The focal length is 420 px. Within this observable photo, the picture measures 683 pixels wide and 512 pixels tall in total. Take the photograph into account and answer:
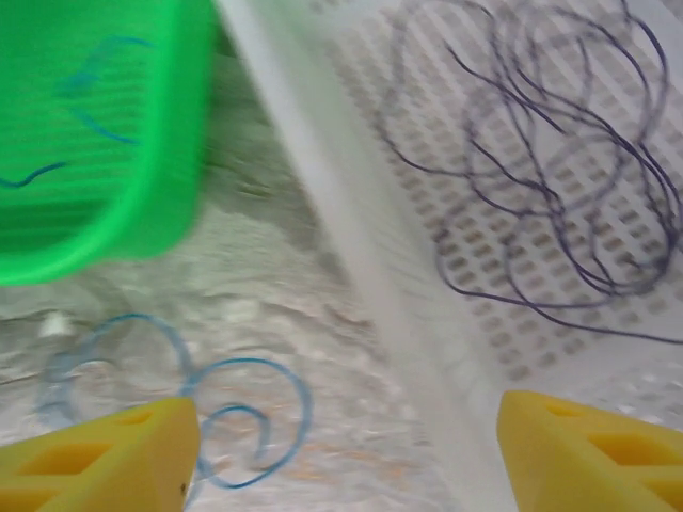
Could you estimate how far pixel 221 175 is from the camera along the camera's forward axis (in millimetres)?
288

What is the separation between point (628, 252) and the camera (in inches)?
8.85

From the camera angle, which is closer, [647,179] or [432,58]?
[647,179]

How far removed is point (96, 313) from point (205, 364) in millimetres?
88

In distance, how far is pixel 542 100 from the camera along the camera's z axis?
254 mm

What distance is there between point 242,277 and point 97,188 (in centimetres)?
13.3

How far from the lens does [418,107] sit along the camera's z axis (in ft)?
0.882

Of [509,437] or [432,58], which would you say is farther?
[432,58]

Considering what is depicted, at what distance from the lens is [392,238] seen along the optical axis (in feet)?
0.801

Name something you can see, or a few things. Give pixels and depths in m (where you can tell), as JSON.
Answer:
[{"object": "white basket", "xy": [320, 160], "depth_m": 0.159}, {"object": "table", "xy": [278, 288], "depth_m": 0.260}, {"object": "dark cable", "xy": [555, 192]}]

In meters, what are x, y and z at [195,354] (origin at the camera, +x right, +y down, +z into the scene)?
(-0.091, 0.061, 0.257)

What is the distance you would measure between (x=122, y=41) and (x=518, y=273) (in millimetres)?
345

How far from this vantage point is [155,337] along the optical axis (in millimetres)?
265

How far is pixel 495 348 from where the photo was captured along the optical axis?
0.224 meters

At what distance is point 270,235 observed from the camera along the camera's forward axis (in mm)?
270

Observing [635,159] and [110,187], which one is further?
[110,187]

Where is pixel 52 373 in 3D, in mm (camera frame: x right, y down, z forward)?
(-190, 77, 270)

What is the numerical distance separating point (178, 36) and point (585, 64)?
237 mm
